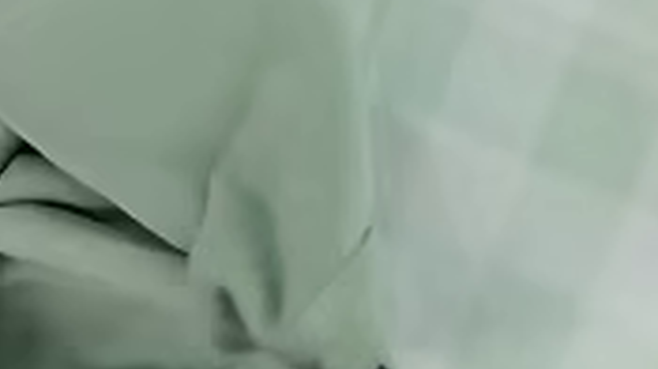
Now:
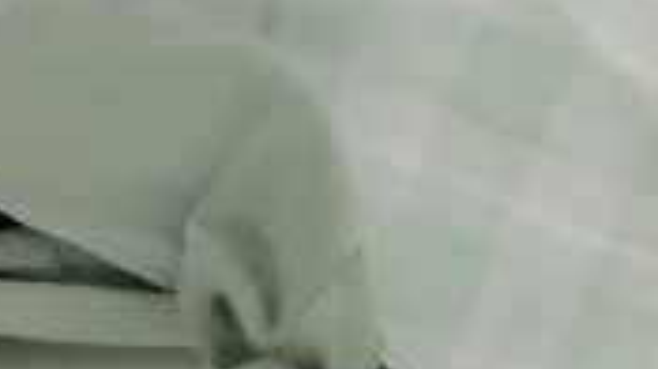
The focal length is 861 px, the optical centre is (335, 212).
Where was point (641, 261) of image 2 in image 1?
out of view
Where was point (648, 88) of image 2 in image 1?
out of view
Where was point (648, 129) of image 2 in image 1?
out of view
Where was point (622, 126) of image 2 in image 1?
out of view
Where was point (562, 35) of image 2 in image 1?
out of view
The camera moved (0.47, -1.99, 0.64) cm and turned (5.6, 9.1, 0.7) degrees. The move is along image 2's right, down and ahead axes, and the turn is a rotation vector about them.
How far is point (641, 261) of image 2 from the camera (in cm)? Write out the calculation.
In image 1: out of view, so can't triangulate
Depth by eye ~ 34.0 cm
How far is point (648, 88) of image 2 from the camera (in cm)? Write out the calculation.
In image 1: out of view, so can't triangulate
Depth by eye ~ 33.8 cm
